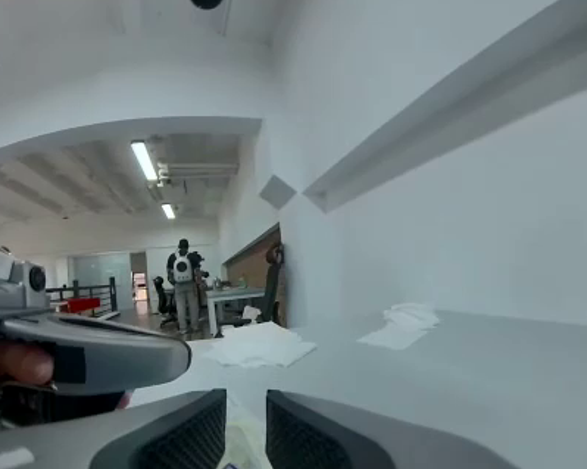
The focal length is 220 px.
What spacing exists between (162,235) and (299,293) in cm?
491.2

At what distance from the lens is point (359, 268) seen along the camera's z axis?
1.30 meters

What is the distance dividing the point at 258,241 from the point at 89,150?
10.751 ft

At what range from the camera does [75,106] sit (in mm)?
1161

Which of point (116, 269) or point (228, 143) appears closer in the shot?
point (228, 143)

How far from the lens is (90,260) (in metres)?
4.32

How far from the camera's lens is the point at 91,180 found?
3353 mm

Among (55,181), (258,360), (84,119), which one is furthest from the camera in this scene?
(55,181)

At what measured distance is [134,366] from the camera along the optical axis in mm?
86

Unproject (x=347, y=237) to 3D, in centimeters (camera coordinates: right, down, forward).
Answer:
(33.6, 1.4, 140.2)

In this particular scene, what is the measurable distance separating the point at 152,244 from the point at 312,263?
5.05 m

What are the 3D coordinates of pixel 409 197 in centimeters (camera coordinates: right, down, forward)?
(51.4, -17.3, 98.4)

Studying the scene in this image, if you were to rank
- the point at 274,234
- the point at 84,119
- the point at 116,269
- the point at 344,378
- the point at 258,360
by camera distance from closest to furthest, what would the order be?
the point at 344,378 < the point at 258,360 < the point at 84,119 < the point at 274,234 < the point at 116,269

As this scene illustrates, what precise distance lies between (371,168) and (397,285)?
61.4 cm

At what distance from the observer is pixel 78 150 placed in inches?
104.01

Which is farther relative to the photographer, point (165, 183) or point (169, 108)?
point (165, 183)

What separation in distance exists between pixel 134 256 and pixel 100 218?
1423 millimetres

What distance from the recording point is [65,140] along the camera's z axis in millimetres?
1207

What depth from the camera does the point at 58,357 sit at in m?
0.06

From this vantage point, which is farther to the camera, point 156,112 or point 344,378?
point 156,112

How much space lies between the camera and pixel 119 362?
3.19 inches

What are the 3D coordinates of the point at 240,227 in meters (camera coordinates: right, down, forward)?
(-0.866, -0.137, 3.637)

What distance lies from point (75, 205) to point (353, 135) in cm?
645.6
